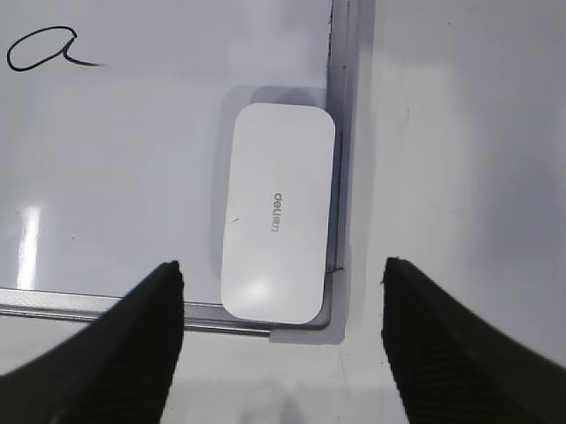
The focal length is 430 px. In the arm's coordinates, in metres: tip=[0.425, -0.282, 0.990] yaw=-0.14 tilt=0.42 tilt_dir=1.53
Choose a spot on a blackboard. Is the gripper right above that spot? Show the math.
Blackboard: pixel (133, 177)
Where the gripper would land: (286, 237)
Error right in the image ≈ -0.105 m
Error up in the image ≈ 0.038 m
Image right, in the arm's axes = (cos(yaw), sin(yaw)) = (cos(-0.14), sin(-0.14)) = (0.990, -0.140)
Image up, in the arm's axes = (-sin(yaw), cos(yaw)) = (0.140, 0.990)
Move = error right × image right + error up × image up = -0.105 × (0.990, -0.140) + 0.038 × (0.140, 0.990) = (-0.099, 0.052) m
Target = tip + move = (0.425, -0.282) + (-0.099, 0.052) = (0.326, -0.230) m
Distance to move = √((-0.099)² + 0.052²) = 0.112 m
Lined up (within 0.02 m)? 0.112 ≥ 0.02, so no
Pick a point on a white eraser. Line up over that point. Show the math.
White eraser: pixel (276, 213)
Where the gripper would land: (286, 237)
Error right in the image ≈ -0.006 m
Error up in the image ≈ 0.014 m
Image right, in the arm's axes = (cos(yaw), sin(yaw)) = (cos(-0.14), sin(-0.14)) = (0.990, -0.140)
Image up, in the arm's axes = (-sin(yaw), cos(yaw)) = (0.140, 0.990)
Move = error right × image right + error up × image up = -0.006 × (0.990, -0.140) + 0.014 × (0.140, 0.990) = (-0.004, 0.015) m
Target = tip + move = (0.425, -0.282) + (-0.004, 0.015) = (0.421, -0.267) m
Distance to move = √((-0.004)² + 0.015²) = 0.016 m
Already lined up (within 0.02 m)? 0.016 < 0.02, so yes
